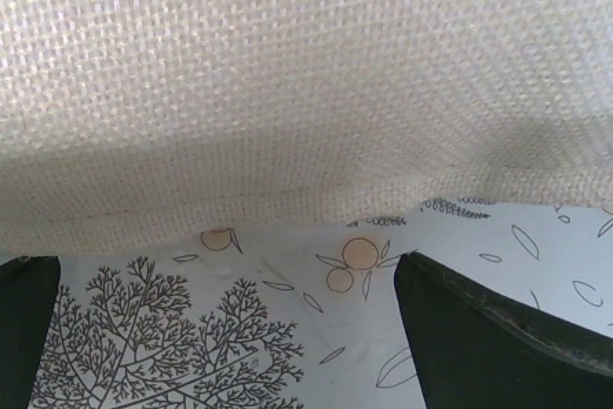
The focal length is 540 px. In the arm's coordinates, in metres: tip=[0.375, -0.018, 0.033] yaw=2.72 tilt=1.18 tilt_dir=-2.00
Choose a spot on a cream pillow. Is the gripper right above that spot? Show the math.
Cream pillow: pixel (229, 47)
Spot straight below the gripper: (225, 264)
Error right in the image ≈ 0.001 m
Error up in the image ≈ 0.017 m
Image right, in the arm's axes = (cos(yaw), sin(yaw)) = (cos(2.72), sin(2.72)) = (-0.912, 0.409)
Image up, in the arm's axes = (-sin(yaw), cos(yaw)) = (-0.409, -0.912)
Move = error right × image right + error up × image up = 0.001 × (-0.912, 0.409) + 0.017 × (-0.409, -0.912) = (-0.008, -0.015) m
New position = tip + move = (0.375, -0.018) + (-0.008, -0.015) = (0.367, -0.033) m
Distance to move = √((-0.008)² + (-0.015)²) = 0.017 m
Lined up (within 0.02 m)? 0.017 < 0.02, so yes
